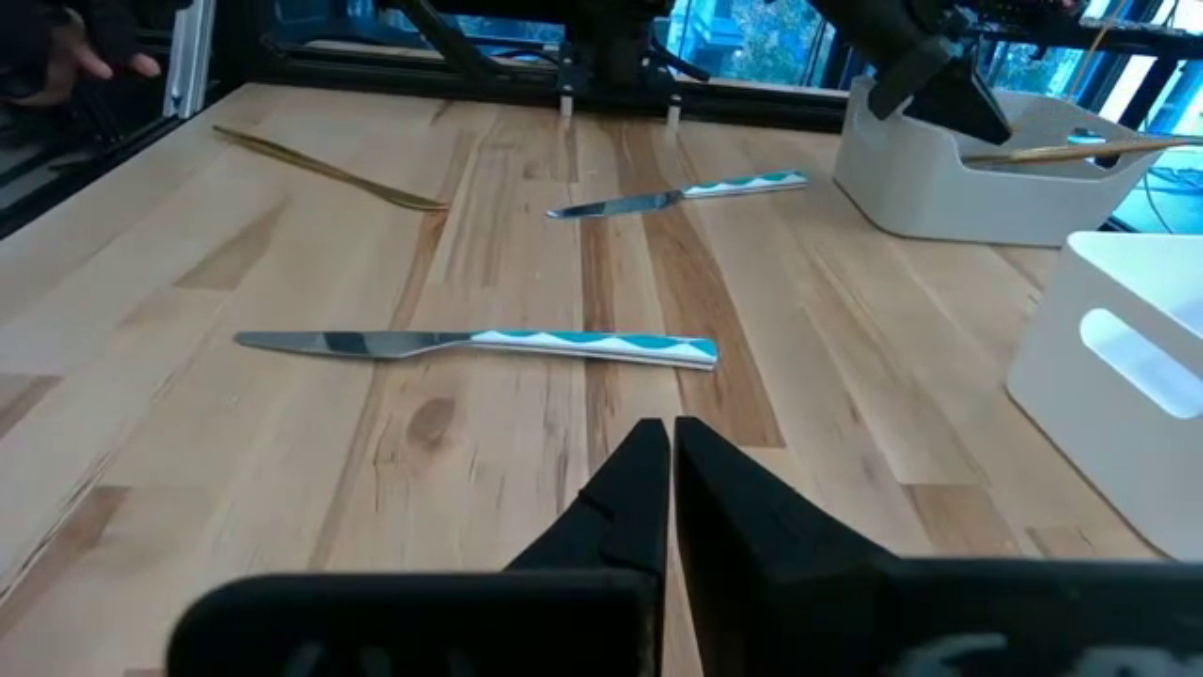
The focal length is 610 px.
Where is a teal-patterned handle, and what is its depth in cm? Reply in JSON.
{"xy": [786, 179], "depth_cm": 51.4}
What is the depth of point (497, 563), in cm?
21.0
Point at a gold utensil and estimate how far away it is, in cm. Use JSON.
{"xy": [256, 143], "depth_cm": 47.1}
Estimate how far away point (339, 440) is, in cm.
24.5
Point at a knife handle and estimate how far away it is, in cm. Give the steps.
Location: (673, 350)
Opposite edges: (481, 332), (717, 355)
Apparent size = sqrt((717 - 481)^2 + (355 - 332)^2) = 237 px
Actual size ≈ 11.7 cm
Distance = focal length * actual size / apparent size = 610 * 11.7 / 237 = 30.1 cm
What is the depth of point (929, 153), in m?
0.415
